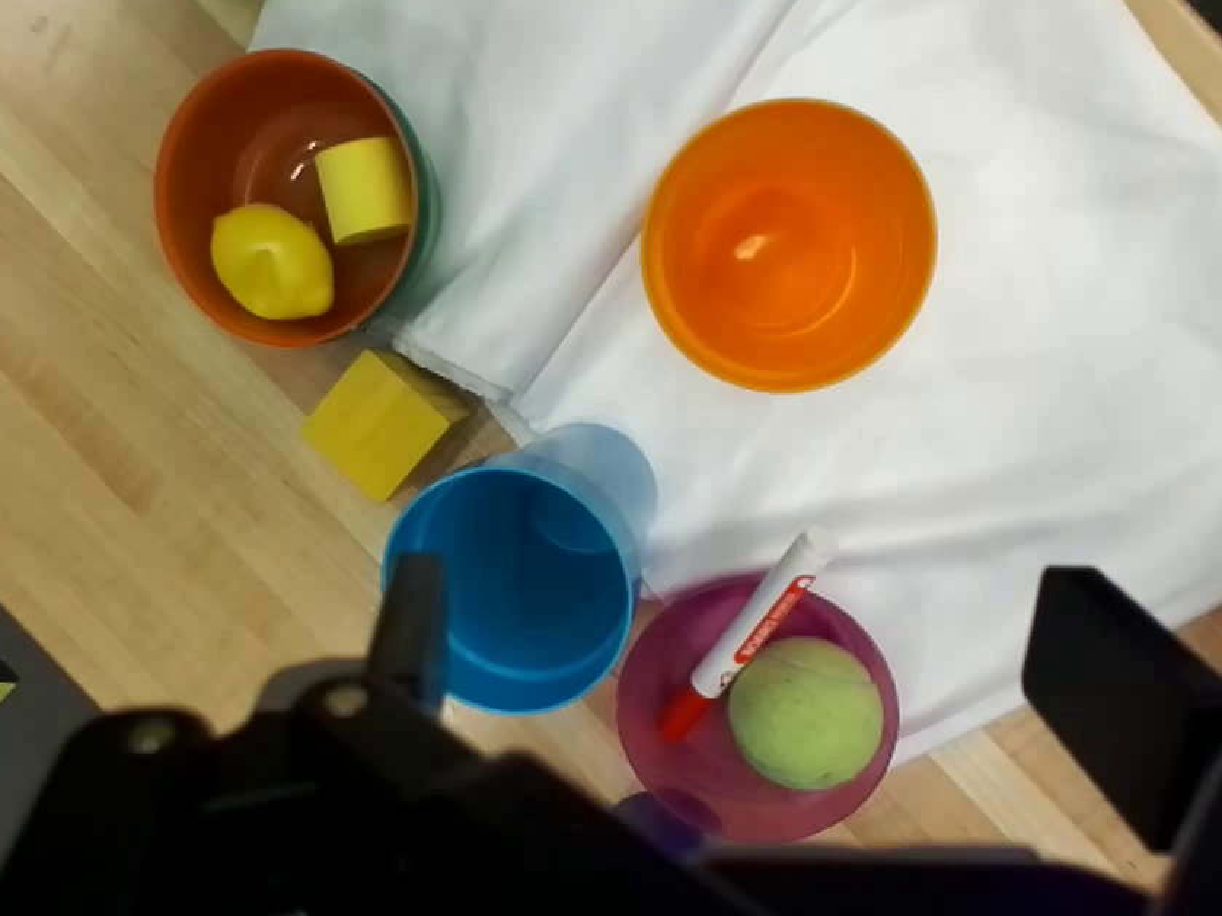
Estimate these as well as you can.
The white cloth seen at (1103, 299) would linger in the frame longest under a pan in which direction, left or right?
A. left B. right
B
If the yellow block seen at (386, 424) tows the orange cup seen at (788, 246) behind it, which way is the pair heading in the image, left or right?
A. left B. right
A
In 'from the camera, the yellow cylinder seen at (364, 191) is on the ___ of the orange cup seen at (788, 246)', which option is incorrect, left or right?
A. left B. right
B
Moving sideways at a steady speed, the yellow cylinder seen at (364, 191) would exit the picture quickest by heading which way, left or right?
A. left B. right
A
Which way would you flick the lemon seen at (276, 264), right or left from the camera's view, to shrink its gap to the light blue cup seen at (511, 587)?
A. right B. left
A
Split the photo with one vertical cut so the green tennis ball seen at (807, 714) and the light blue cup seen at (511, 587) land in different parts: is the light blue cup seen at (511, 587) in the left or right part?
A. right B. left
B
